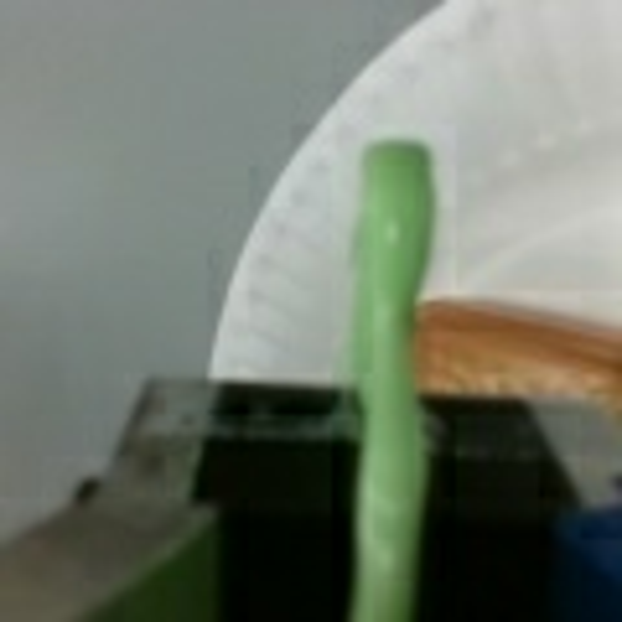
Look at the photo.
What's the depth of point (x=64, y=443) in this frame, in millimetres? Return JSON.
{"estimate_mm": 288}
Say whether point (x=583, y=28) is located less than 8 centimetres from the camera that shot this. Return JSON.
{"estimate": false}
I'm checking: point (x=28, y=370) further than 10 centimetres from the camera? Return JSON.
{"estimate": true}
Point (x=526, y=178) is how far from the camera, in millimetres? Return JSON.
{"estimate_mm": 148}
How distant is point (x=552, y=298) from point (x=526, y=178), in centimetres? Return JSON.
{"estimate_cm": 2.3}
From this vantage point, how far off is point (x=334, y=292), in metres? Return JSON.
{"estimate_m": 0.175}
